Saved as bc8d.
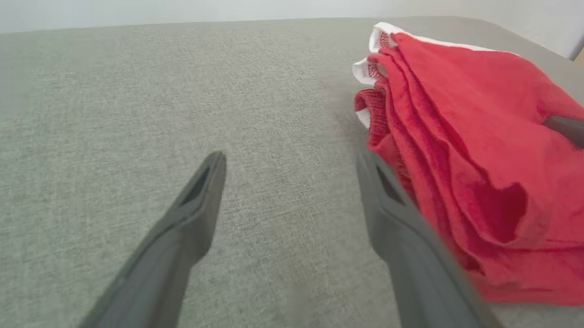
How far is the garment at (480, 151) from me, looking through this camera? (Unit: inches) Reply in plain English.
Around 6.4 inches.
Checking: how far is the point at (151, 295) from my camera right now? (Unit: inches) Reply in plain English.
Roughly 2.5 inches.
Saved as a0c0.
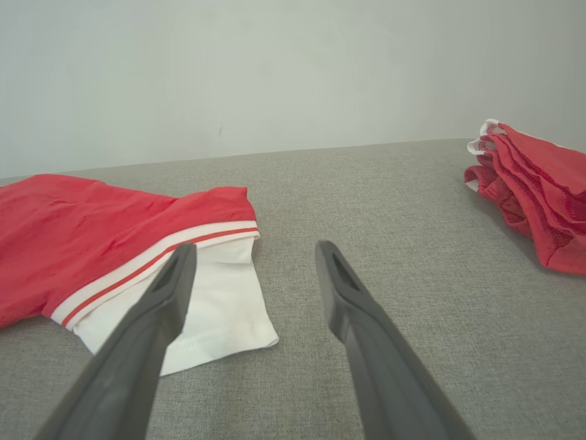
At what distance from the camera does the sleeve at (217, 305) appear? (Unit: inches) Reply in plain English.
It's 7.5 inches away.
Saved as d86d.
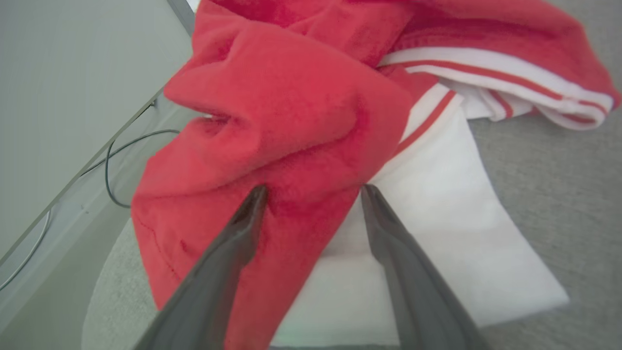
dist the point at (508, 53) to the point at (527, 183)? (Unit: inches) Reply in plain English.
About 2.3 inches.
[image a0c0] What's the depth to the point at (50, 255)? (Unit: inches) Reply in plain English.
Approximately 8.8 inches.
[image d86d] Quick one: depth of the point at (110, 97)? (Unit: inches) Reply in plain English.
Depth: 22.4 inches.
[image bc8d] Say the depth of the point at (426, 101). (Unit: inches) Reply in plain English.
The depth is 7.3 inches.
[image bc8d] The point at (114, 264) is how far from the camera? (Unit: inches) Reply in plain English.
The point at (114, 264) sits about 5.4 inches away.
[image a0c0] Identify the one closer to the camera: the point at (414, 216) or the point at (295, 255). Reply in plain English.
The point at (295, 255) is nearer the lens.
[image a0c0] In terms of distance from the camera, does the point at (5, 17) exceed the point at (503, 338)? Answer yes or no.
Yes
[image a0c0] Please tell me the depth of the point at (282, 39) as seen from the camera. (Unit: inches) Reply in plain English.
Roughly 21.9 inches from the viewpoint.
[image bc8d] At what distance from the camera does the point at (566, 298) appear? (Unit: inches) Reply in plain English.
It's 6.3 inches away.
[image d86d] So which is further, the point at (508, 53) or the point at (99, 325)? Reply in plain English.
That would be the point at (99, 325).
